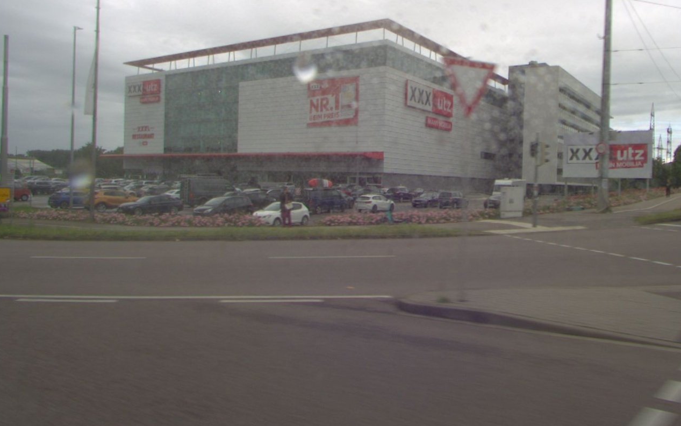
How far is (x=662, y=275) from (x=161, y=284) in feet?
28.8

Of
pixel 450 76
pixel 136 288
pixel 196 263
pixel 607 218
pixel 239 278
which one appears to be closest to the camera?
pixel 450 76

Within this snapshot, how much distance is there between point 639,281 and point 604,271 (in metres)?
1.16

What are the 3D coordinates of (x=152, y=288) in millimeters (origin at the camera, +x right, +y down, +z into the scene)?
(-2916, 1132, 8765)

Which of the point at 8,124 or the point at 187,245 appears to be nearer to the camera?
the point at 187,245

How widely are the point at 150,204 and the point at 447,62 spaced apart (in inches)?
1420

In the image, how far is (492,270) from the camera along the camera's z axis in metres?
10.0

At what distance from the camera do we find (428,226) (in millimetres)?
18728

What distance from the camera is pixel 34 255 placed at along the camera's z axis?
45.8 feet

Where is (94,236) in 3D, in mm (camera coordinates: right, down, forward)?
(-8358, 759, 19271)

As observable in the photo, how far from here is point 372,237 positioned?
17.4 metres

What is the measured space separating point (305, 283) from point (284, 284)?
333 millimetres

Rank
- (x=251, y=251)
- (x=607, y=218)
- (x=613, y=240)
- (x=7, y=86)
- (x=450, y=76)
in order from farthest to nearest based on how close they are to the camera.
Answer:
(x=7, y=86) → (x=607, y=218) → (x=613, y=240) → (x=251, y=251) → (x=450, y=76)

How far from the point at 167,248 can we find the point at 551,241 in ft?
36.6

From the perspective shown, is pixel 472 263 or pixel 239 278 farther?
pixel 472 263

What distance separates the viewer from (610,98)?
2423 centimetres

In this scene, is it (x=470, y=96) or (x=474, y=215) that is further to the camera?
(x=474, y=215)

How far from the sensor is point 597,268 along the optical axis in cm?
1002

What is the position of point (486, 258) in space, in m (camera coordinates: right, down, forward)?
(3.31, 1.01, 11.70)

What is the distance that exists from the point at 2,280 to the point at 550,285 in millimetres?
9464

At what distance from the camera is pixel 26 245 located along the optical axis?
17.0 metres

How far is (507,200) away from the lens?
23.8 meters

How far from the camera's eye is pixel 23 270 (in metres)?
11.2
